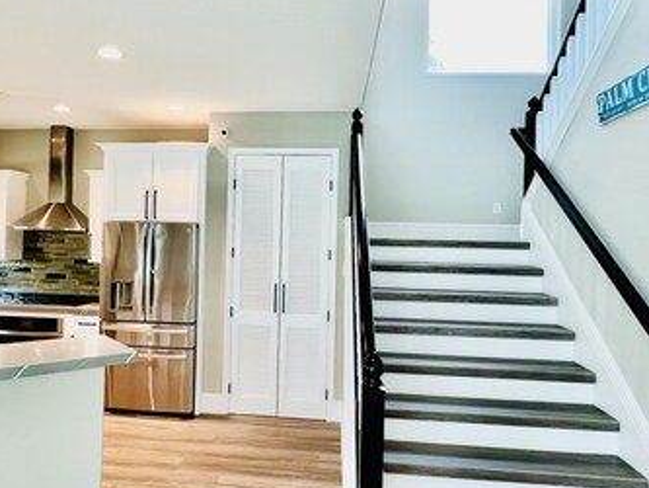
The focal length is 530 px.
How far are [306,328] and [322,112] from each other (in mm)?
1931

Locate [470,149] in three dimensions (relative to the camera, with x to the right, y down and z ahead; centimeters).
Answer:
(135, -90, 512)

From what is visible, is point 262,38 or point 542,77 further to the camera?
point 542,77

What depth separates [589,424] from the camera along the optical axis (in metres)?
2.80

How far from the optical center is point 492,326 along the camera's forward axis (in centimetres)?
348

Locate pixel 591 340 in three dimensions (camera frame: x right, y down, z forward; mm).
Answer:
(1468, 533, 3128)

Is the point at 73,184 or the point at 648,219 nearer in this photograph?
the point at 648,219

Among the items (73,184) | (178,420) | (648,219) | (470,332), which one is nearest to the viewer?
(648,219)

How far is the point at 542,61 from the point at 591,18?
187 cm

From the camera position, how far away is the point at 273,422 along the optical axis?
4578 millimetres

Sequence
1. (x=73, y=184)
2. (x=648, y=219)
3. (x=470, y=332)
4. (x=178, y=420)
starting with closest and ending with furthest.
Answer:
(x=648, y=219) < (x=470, y=332) < (x=178, y=420) < (x=73, y=184)

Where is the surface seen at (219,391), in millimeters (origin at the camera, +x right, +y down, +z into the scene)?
(-970, 1317, 4710)

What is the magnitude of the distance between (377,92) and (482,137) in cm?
108

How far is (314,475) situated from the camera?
3.62 metres

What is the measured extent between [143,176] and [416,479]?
3.39 metres

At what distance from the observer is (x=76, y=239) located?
18.0ft

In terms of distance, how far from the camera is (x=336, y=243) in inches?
184

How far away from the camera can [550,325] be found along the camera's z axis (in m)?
3.56

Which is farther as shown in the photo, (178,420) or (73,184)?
(73,184)

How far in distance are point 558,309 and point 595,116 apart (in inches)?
47.9

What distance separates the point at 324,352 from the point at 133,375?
5.57 feet

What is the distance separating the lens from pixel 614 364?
291 cm

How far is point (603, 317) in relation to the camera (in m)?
3.06
